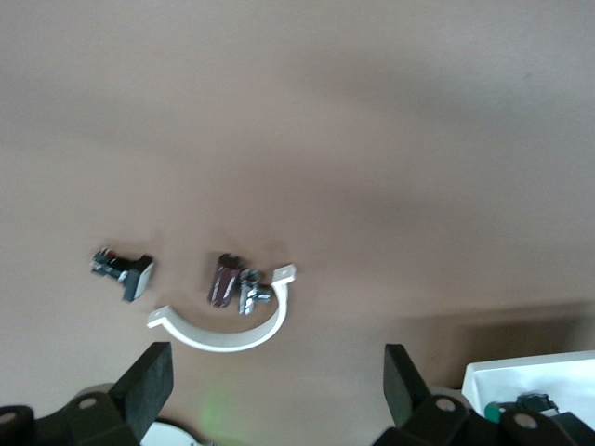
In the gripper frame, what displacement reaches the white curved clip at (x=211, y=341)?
10.8 centimeters to the left, then 11.7 centimeters down, then 30.4 centimeters forward.
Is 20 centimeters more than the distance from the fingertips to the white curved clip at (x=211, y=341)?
Nope.
